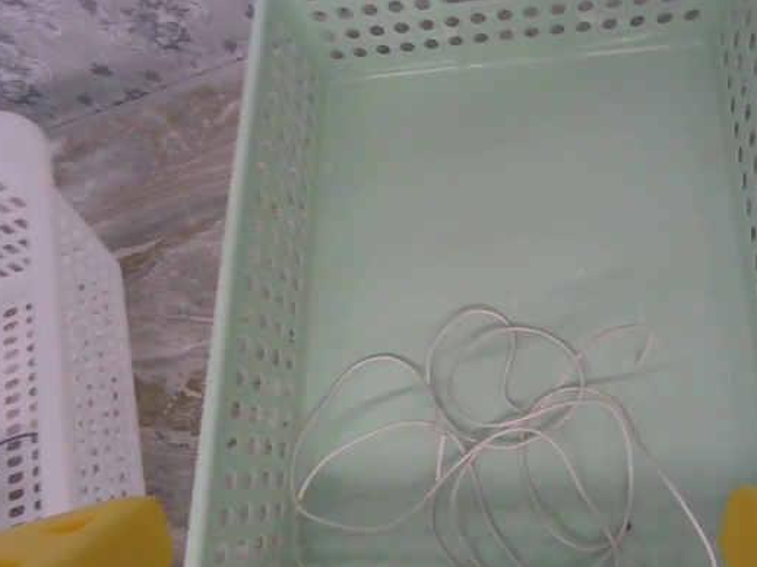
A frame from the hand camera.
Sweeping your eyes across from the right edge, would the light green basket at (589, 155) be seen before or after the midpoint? Before
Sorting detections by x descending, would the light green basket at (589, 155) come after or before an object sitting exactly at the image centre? Before
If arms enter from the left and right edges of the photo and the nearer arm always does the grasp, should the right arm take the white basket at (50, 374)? No
